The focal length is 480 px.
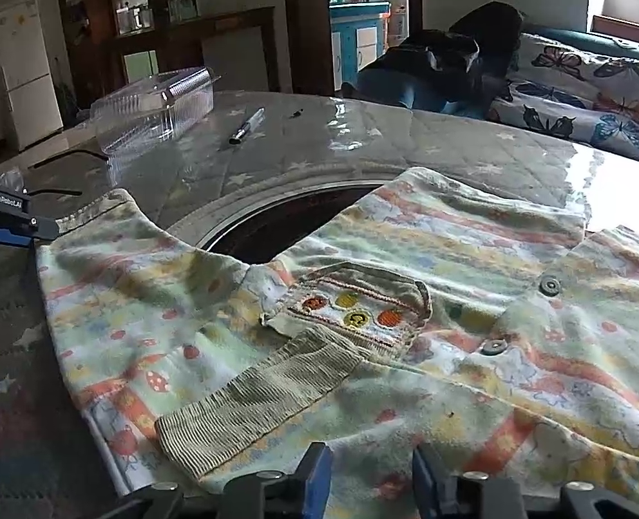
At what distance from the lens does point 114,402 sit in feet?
0.676

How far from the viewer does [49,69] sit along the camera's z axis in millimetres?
3707

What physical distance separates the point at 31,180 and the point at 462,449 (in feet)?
2.141

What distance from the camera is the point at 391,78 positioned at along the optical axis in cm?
146.6

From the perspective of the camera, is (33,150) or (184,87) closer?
(184,87)

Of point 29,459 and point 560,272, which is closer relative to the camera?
point 29,459

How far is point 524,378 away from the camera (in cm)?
20.5

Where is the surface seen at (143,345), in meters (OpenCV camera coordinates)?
(-0.099, 0.045, 0.253)

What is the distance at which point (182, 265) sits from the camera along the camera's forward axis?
32.9 cm

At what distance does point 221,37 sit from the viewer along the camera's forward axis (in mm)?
2833

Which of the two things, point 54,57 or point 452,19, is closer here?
point 452,19

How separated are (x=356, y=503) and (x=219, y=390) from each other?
0.089m

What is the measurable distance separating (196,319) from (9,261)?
0.250 m

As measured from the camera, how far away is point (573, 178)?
40.8cm

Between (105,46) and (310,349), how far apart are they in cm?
321.0

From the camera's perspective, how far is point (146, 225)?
385 millimetres

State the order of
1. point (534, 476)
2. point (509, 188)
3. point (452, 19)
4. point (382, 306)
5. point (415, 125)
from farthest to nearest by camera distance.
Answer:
point (452, 19)
point (415, 125)
point (509, 188)
point (382, 306)
point (534, 476)

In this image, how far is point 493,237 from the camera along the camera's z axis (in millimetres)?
327

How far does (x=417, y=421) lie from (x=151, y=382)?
129mm

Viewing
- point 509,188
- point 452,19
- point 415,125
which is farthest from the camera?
point 452,19

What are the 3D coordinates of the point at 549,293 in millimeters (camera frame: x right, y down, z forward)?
(135, 17, 260)

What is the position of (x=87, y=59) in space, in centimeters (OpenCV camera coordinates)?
(-231.6, -205.9, 409.5)

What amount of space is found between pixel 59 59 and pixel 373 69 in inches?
159.09
